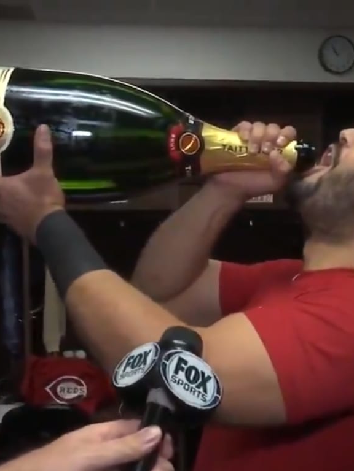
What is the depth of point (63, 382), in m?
2.992
